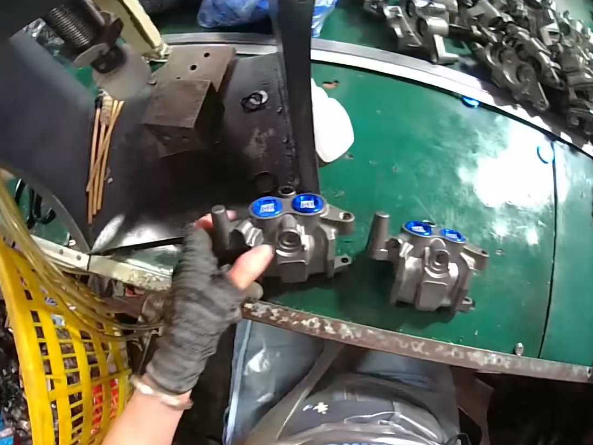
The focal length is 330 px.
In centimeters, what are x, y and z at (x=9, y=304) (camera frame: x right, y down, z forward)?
(-29.4, 7.6, 23.8)

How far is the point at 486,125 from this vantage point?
0.335m

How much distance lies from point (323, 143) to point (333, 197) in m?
0.053

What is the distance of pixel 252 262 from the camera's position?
24.0 cm

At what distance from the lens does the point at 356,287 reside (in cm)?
29.9

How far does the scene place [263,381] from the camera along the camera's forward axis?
417mm

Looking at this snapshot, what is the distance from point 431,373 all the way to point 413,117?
36.3 centimetres

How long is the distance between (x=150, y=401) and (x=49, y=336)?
0.191m

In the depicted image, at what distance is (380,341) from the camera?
0.931ft

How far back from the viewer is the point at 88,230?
0.991 ft

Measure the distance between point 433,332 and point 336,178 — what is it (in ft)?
0.583

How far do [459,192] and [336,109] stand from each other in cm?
15.0

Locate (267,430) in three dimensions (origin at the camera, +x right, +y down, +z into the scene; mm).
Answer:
(-28, 236, 324)

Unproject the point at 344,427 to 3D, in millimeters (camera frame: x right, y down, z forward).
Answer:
(53, 199, 280)

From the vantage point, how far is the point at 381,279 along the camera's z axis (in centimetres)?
29.8

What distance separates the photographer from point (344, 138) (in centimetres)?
31.7

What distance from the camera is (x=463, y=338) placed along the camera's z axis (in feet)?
0.927
